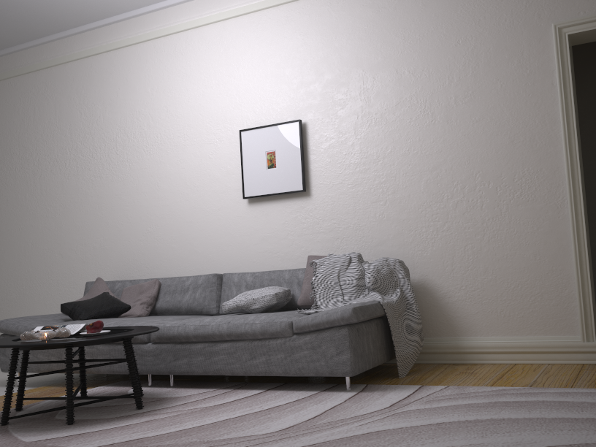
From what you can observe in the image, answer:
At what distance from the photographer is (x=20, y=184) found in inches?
265

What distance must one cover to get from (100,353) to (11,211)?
9.52 feet

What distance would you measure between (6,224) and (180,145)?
2.32 metres

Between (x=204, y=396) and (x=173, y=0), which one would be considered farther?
(x=173, y=0)

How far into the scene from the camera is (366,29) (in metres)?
4.95

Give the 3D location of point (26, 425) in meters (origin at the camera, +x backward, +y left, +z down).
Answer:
(-3.46, 1.41, 1.05)

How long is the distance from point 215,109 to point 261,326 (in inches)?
92.8

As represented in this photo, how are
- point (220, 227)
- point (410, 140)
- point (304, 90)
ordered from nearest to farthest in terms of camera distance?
point (410, 140), point (304, 90), point (220, 227)

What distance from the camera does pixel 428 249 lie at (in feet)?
15.2

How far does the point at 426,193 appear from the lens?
15.3ft

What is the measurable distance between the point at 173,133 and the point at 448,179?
2.55 m

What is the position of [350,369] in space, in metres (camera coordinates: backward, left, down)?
(-3.67, -0.30, 0.83)

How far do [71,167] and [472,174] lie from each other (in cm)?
391

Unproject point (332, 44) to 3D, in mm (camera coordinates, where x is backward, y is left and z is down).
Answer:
(-5086, -273, -1411)

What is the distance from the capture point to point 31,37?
6582mm

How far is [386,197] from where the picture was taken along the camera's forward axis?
482 cm

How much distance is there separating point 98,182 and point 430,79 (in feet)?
10.9

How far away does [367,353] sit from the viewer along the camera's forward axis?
3.87 metres

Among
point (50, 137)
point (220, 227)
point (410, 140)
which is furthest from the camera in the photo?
point (50, 137)

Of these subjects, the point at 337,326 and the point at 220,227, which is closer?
the point at 337,326

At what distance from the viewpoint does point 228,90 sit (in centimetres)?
555

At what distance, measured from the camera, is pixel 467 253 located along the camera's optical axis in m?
4.51

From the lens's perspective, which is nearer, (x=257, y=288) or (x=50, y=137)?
(x=257, y=288)
